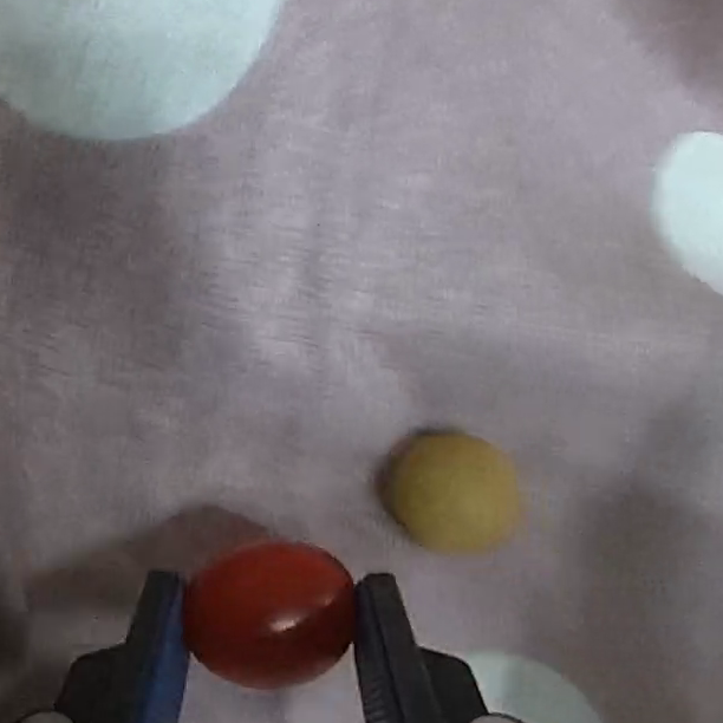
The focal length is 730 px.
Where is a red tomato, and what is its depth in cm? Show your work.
Position in the image: (274, 610)
Opposite edges: (269, 542), (269, 688)
Apparent size = 688 - 542 = 146 px
True size ~ 2.4 cm
Distance from the camera = focal length * true size / apparent size = 730 * 2.4 / 146 = 12.0 cm
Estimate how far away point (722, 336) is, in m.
0.166
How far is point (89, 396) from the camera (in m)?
0.123
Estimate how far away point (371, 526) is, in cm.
15.0
